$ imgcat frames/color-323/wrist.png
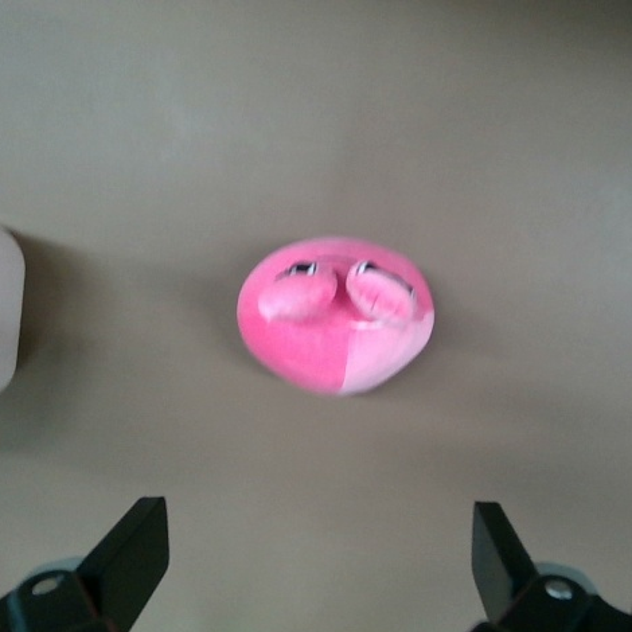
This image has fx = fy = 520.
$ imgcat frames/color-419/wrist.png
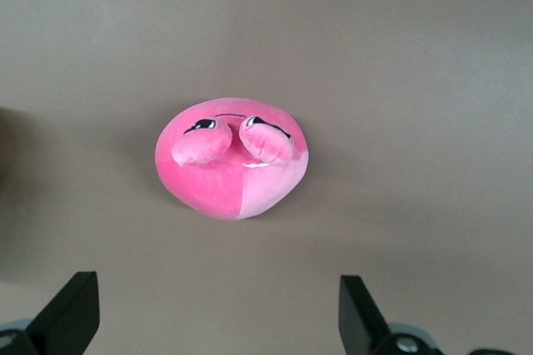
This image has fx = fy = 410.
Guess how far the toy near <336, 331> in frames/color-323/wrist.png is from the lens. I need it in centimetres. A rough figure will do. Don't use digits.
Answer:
Forty-two centimetres.
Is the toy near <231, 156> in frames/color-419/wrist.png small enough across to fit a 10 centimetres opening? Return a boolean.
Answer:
False
